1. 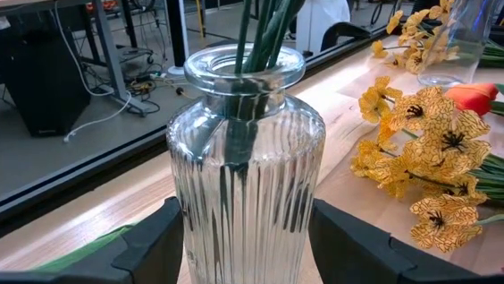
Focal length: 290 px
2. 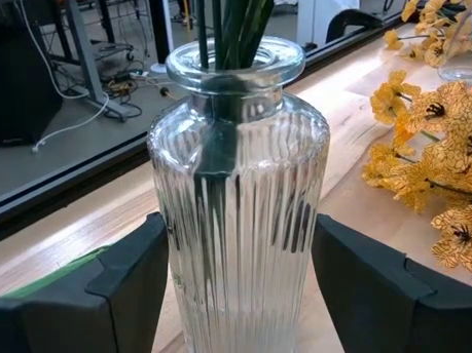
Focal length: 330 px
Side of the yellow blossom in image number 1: right.
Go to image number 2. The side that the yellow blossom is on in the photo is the right.
